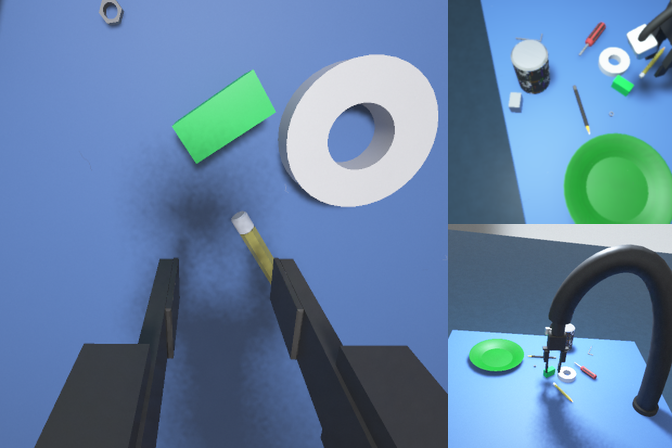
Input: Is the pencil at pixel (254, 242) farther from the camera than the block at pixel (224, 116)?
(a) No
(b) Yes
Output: (b) Yes
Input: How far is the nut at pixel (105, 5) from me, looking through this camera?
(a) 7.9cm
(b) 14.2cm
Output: (b) 14.2cm
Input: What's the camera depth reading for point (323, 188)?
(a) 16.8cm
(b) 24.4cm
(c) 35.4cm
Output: (a) 16.8cm
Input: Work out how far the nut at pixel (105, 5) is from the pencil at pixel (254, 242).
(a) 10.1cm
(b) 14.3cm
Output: (b) 14.3cm
